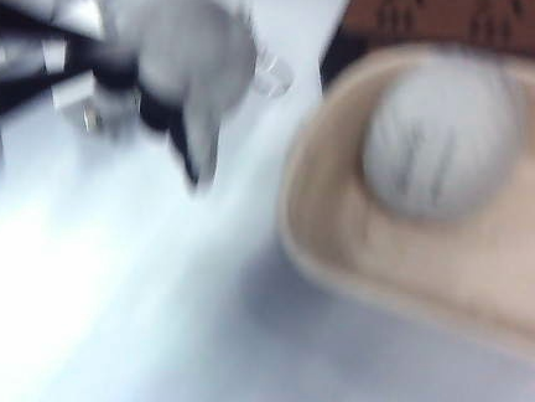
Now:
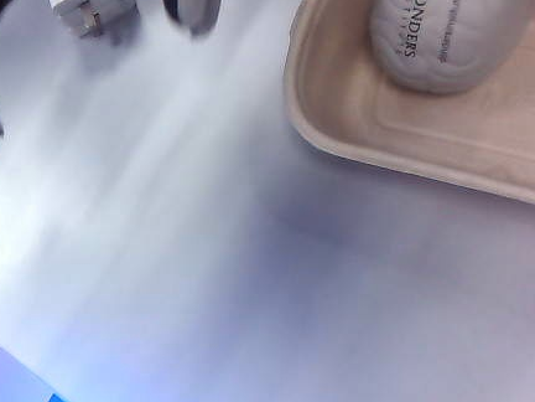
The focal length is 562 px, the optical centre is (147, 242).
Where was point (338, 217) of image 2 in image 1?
[326, 339]
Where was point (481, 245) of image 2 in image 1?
[466, 383]
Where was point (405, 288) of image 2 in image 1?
out of view
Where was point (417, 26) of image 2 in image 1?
[409, 170]
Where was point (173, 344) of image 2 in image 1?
out of view
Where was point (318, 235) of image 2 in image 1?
[305, 355]
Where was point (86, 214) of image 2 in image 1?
[74, 308]
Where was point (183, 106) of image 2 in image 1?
[178, 208]
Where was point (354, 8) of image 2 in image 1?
[349, 137]
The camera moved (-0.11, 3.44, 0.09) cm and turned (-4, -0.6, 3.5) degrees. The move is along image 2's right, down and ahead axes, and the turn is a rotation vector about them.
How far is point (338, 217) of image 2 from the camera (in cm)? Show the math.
Same point in image 1: (326, 339)
Lens distortion: small
Without the rotation = (326, 339) rotated by (4, 0.6, -3.5) degrees = (335, 288)
Shift in y = 288 - 217 = 71 px
Pixels from centre = 288 - 242 = 46 px
Depth = (focal length * move down - pixels from centre * move ahead) / shift = (562 * 3.44 - 46 * 0.09) / 71 = (1933.28 - 4.14) / 71 = 1929.14 / 71 = 27.2 cm
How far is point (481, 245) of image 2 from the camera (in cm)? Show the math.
Same point in image 1: (466, 383)
Lens distortion: small
Without the rotation = (466, 383) rotated by (4, 0.6, -3.5) degrees = (476, 323)
Shift in y = 323 - 245 = 78 px
Pixels from centre = 323 - 242 = 81 px
Depth = (focal length * move down - pixels from centre * move ahead) / shift = (562 * 3.44 - 81 * 0.09) / 78 = (1933.28 - 7.29) / 78 = 1925.99 / 78 = 24.7 cm
